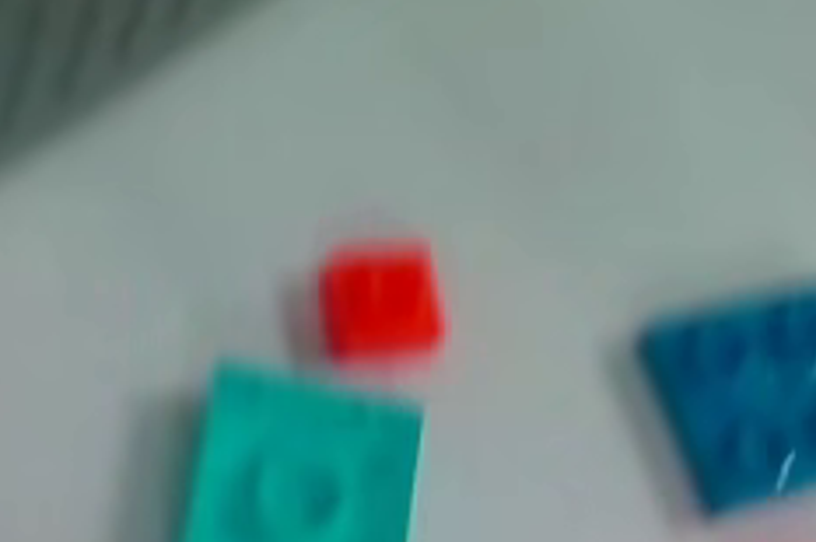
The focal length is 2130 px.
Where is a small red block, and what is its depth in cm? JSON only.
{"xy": [376, 288], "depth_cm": 32.5}
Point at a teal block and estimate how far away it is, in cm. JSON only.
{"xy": [306, 466], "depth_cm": 31.1}
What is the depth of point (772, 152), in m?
0.370
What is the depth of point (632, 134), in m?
0.365
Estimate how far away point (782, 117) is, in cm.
37.4
